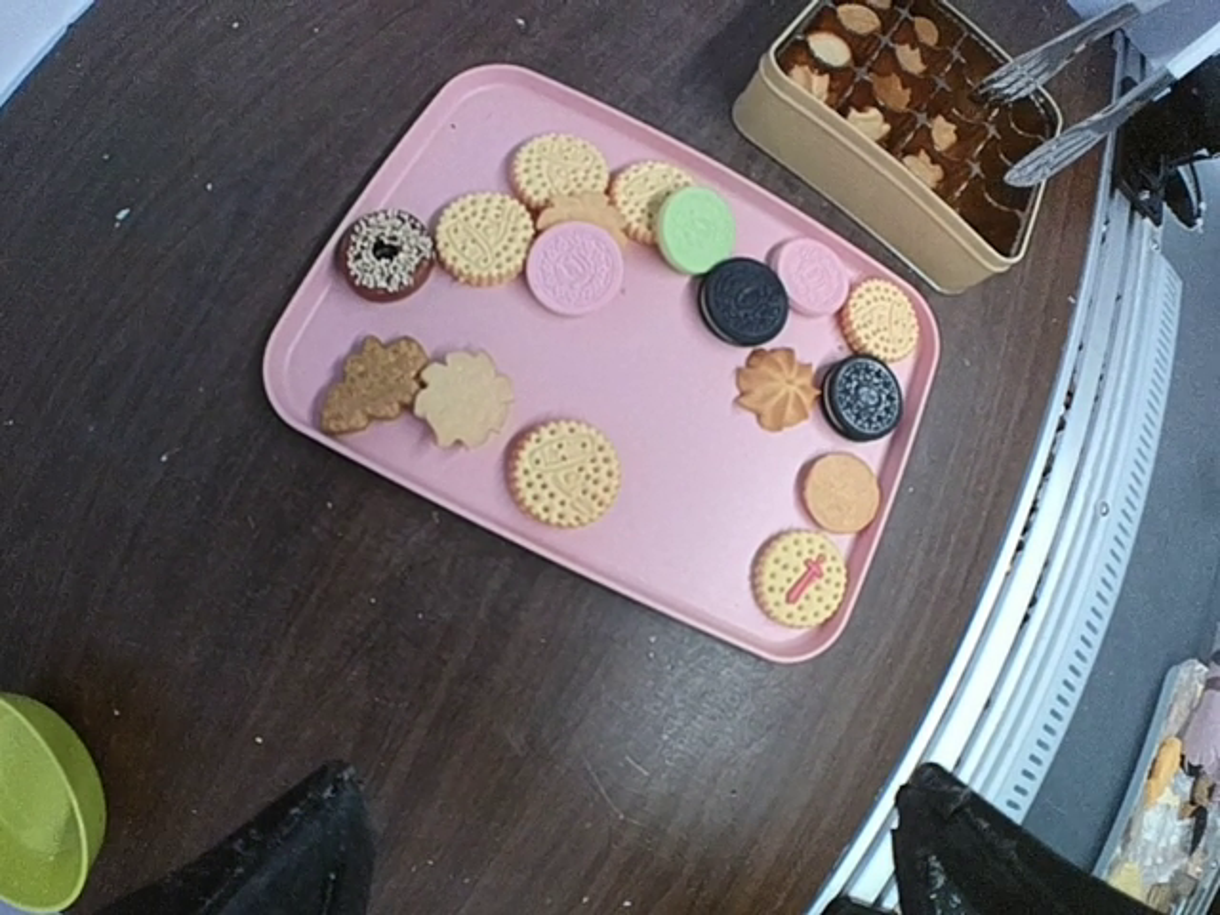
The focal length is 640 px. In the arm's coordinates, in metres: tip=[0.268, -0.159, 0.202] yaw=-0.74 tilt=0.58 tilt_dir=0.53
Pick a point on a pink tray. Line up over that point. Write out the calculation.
Pink tray: at (637, 370)
Going straight down, the gripper lands at: (551, 646)
Offset right in the image ≈ 0.038 m
Offset up in the image ≈ 0.129 m
Image right, in the arm's axes = (cos(yaw), sin(yaw)) = (cos(-0.74), sin(-0.74)) = (0.738, -0.674)
Image up, in the arm's axes = (-sin(yaw), cos(yaw)) = (0.674, 0.738)
Move = offset right * image right + offset up * image up = 0.038 * (0.738, -0.674) + 0.129 * (0.674, 0.738) = (0.115, 0.070) m
Target = tip + move = (0.268, -0.159) + (0.115, 0.070) = (0.383, -0.089) m
Distance to move = sqrt(0.115^2 + 0.070^2) = 0.135 m
Lined up before moving (within 0.02 m)? 0.135 >= 0.02, so no
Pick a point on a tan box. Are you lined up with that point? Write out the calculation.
Tan box: at (793, 124)
Going straight down, the gripper lands at: (551, 646)
Offset right in the image ≈ 0.118 m
Offset up in the image ≈ 0.267 m
Image right, in the arm's axes = (cos(yaw), sin(yaw)) = (cos(-0.74), sin(-0.74)) = (0.738, -0.674)
Image up, in the arm's axes = (-sin(yaw), cos(yaw)) = (0.674, 0.738)
Move = offset right * image right + offset up * image up = 0.118 * (0.738, -0.674) + 0.267 * (0.674, 0.738) = (0.267, 0.118) m
Target = tip + move = (0.268, -0.159) + (0.267, 0.118) = (0.535, -0.041) m
Distance to move = sqrt(0.267^2 + 0.118^2) = 0.292 m
Lined up (within 0.02 m)? 0.292 >= 0.02, so no
